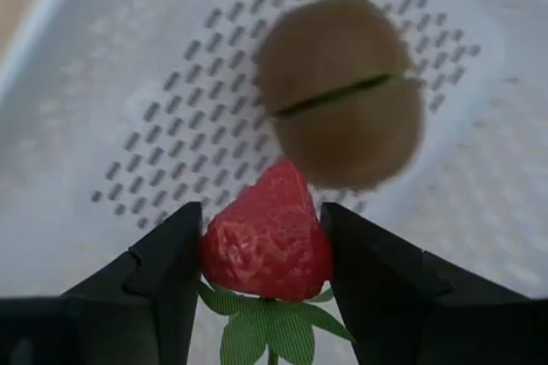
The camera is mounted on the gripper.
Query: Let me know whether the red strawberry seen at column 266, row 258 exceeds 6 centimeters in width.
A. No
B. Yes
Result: A.
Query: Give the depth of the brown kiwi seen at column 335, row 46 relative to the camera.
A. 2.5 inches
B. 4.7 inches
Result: B.
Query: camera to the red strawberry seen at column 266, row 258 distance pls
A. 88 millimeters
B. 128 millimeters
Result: A.
